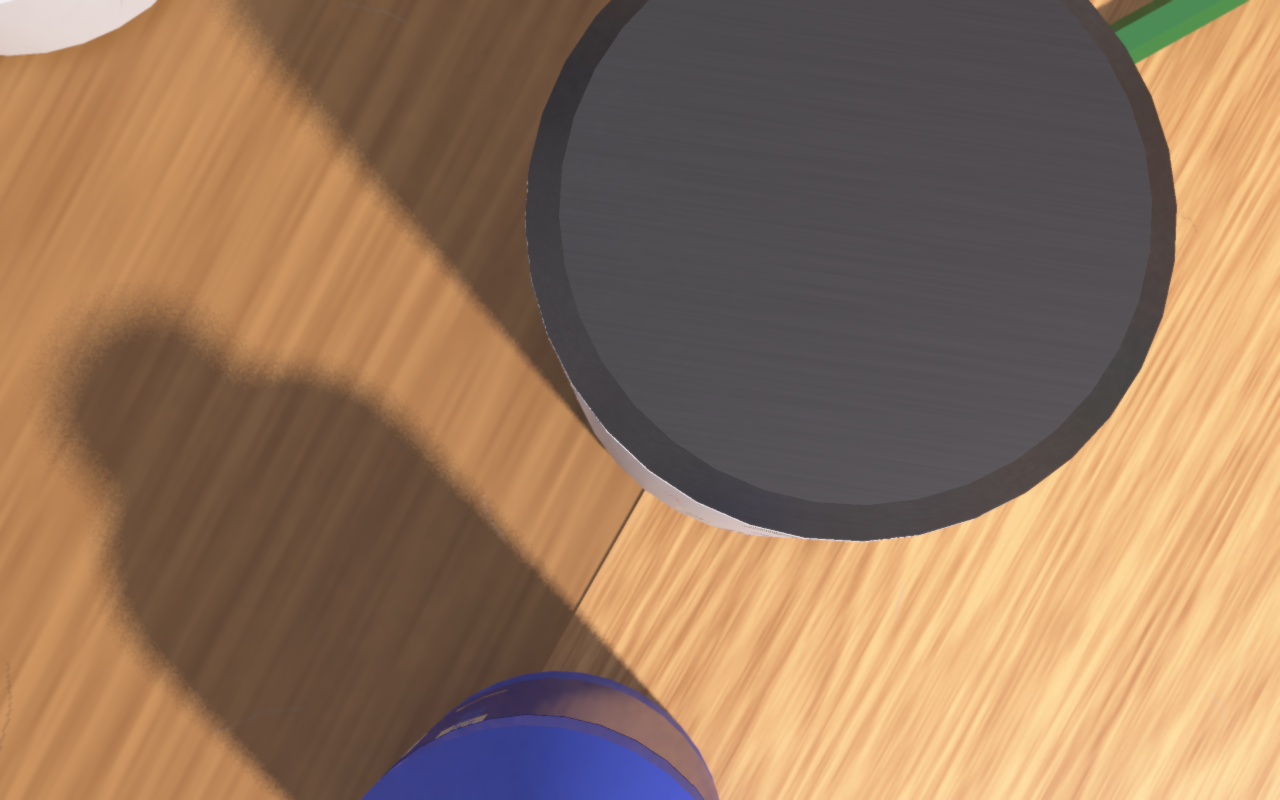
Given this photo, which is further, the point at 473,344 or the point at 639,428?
the point at 473,344

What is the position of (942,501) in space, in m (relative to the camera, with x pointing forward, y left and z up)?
(0.193, -0.033, -0.011)

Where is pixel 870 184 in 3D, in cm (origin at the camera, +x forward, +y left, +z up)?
(19.4, -2.6, 2.4)

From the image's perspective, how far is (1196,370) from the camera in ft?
0.996

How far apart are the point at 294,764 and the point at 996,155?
0.556ft

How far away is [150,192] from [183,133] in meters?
0.012

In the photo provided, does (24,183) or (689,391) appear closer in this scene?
(689,391)

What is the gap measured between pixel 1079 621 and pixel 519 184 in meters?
0.123

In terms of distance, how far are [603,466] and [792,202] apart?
116 millimetres

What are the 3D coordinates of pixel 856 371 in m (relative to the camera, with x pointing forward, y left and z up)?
(0.193, -0.024, 0.003)

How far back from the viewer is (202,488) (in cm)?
30.3

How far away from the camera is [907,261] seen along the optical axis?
0.194m

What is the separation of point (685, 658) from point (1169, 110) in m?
0.128

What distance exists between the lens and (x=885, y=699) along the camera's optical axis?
29.9 centimetres

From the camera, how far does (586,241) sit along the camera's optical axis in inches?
7.64

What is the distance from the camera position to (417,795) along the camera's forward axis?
21.1 cm

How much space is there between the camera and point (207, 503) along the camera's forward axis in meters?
0.302

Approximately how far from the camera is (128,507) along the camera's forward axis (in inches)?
11.90

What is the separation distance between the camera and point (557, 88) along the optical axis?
19.9 centimetres

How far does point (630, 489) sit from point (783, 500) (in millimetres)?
112

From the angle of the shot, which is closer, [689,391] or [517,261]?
[689,391]
